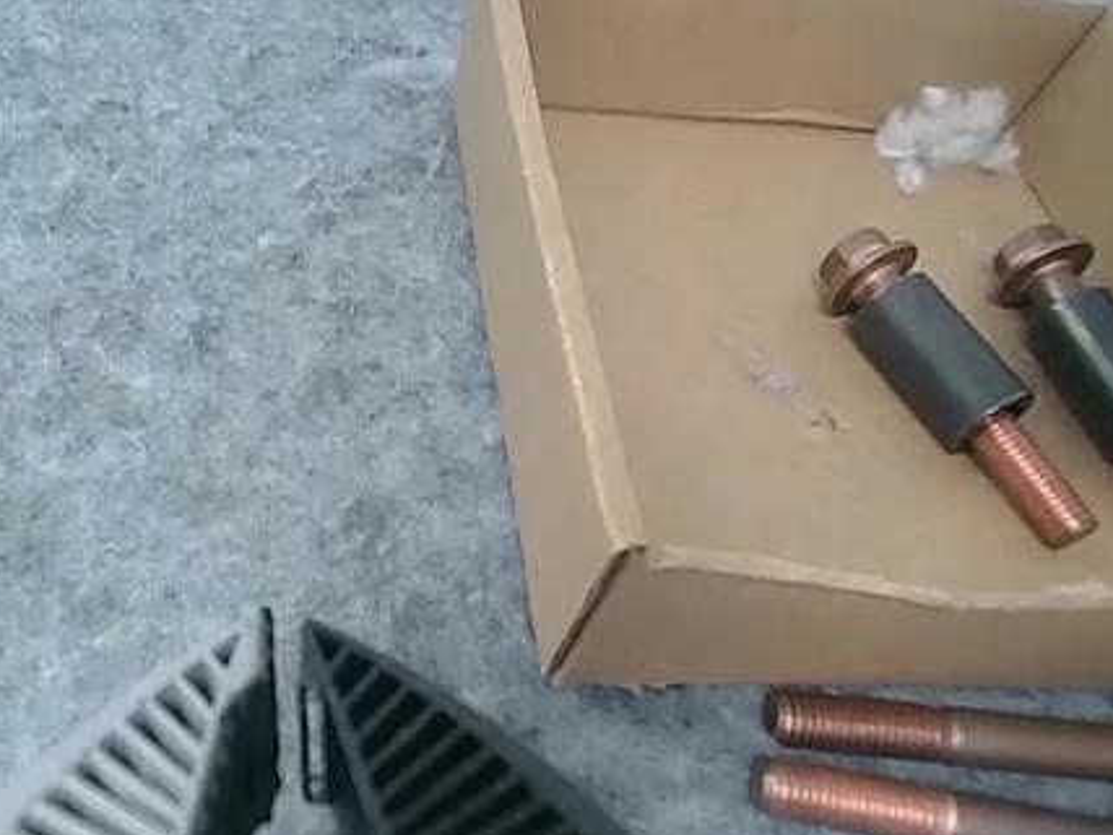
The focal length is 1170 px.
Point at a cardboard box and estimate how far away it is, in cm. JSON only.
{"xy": [742, 516], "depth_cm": 22.2}
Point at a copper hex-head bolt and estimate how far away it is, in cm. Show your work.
Pixel: (968, 399)
Endpoints: (838, 244), (1089, 529)
Size in pixels = √((1089 - 838)² + (529 - 244)²) = 380 px
True size ≈ 7.5 cm
Depth = focal length · true size / size in pixels = 1170 · 7.5 / 380 = 23.1 cm
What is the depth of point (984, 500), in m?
0.233
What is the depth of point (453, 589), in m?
0.208
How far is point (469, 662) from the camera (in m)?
0.200
